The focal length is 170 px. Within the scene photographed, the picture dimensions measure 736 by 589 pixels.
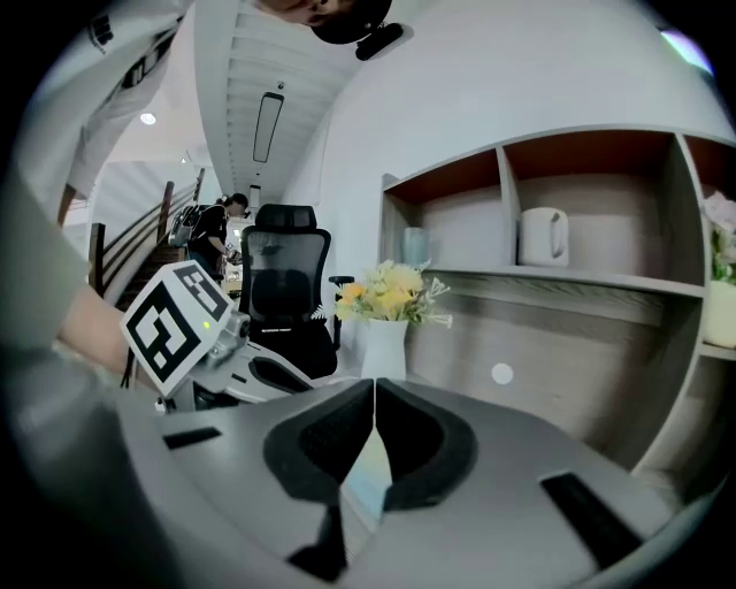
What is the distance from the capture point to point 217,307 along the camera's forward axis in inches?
4.67

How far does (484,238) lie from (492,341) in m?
0.24

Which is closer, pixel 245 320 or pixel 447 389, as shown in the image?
pixel 245 320

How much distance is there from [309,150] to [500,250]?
97.26 inches

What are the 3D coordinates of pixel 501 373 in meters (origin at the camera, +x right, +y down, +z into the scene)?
(0.296, 0.181, 0.319)

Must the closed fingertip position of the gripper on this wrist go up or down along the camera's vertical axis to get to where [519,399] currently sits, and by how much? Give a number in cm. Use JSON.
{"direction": "down", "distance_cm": 18.1}

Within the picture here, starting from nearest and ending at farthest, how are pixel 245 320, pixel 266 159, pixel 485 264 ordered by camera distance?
pixel 245 320 < pixel 485 264 < pixel 266 159

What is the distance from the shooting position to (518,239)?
23.4cm

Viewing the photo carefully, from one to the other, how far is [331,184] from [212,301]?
1.25 metres

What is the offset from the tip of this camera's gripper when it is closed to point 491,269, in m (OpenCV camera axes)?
(0.193, -0.090, 0.131)

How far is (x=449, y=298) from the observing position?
0.43 m

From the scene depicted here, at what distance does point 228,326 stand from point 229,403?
0.224ft

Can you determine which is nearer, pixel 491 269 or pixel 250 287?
pixel 491 269

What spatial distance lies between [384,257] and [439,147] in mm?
388

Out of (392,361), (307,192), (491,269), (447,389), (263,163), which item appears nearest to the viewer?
(491,269)

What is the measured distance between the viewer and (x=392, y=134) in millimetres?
577

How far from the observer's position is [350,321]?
0.87 metres

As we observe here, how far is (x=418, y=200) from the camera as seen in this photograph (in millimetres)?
478

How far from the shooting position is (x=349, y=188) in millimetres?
871

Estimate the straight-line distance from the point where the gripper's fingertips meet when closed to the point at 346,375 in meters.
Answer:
0.44

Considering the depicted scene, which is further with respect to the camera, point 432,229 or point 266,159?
point 266,159

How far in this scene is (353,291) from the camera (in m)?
0.31

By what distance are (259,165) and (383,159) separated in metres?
3.25

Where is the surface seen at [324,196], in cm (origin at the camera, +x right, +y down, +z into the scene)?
(-35.4, -74.0, 118.7)

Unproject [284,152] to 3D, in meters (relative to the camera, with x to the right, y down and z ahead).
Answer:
(-1.400, -2.277, 2.158)

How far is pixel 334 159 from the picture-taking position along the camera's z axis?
107.8 centimetres

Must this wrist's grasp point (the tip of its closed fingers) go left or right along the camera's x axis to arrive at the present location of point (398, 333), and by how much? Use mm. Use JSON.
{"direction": "right", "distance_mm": 53}
